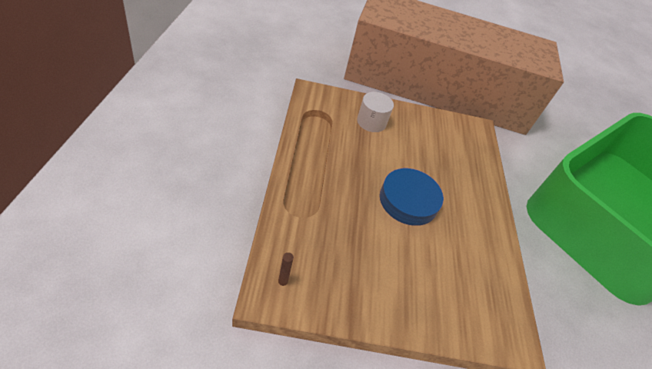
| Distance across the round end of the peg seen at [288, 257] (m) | 0.005 |
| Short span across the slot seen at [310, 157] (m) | 0.021 |
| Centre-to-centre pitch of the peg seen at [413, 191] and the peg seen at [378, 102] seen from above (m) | 0.070 |
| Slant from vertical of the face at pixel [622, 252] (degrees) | 0 |
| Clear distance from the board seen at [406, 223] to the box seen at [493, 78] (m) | 0.007 |
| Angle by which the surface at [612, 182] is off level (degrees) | 0 |
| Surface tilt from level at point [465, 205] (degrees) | 0 |
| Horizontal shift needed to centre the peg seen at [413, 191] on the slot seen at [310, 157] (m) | 0.066 |
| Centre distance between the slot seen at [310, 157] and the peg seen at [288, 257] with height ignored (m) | 0.087 |
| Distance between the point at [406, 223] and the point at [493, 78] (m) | 0.139 |
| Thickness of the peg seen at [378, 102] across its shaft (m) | 0.021 |
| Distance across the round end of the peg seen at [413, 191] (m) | 0.037 |
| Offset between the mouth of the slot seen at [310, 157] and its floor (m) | 0.006 |
